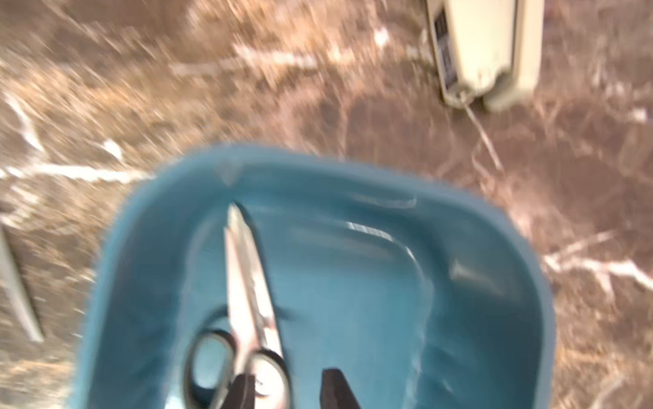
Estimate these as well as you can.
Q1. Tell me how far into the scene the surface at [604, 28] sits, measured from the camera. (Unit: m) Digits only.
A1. 0.214

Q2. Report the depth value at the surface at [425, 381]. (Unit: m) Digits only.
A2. 0.172

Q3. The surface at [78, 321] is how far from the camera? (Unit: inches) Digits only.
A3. 5.9

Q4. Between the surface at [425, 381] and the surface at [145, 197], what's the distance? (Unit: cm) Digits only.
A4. 16.5

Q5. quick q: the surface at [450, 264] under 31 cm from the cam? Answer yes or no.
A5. yes

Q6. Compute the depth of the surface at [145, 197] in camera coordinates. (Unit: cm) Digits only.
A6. 9.9

